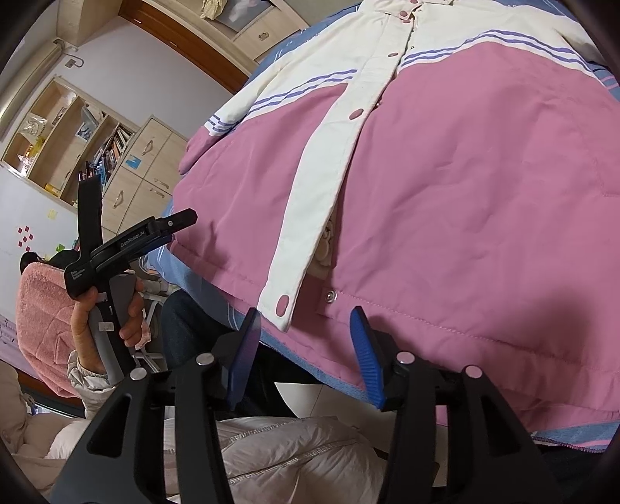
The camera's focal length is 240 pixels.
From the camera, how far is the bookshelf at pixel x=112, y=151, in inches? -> approximately 53.9 inches
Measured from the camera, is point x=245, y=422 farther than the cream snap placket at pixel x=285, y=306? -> yes
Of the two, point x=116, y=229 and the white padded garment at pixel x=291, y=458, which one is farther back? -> point x=116, y=229
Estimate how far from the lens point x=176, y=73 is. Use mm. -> approximately 1589 millimeters
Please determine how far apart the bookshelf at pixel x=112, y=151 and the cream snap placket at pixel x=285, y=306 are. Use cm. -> approximately 221.3 centimeters
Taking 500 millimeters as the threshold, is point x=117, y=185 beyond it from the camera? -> yes
